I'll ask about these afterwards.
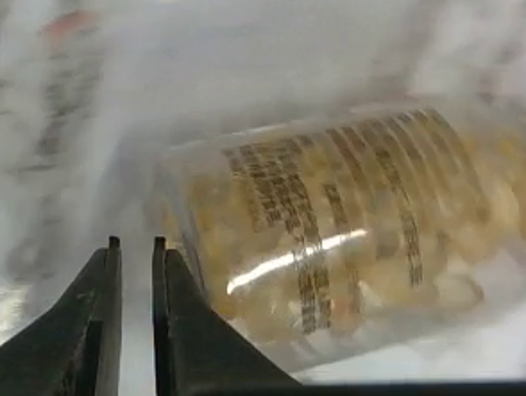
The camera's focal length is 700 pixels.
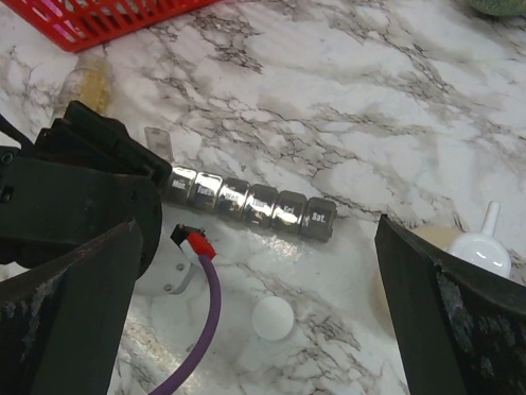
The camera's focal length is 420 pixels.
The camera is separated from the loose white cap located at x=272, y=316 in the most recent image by 38.6 cm.
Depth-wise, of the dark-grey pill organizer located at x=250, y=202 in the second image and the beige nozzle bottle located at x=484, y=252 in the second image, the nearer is the beige nozzle bottle.
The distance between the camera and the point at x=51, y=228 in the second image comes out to 19.0 cm.
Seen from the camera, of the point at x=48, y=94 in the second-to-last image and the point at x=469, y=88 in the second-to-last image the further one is the point at x=469, y=88 in the second-to-last image.
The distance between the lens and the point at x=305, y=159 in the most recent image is 43.4 cm.
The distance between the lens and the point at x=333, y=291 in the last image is 38.9 cm.
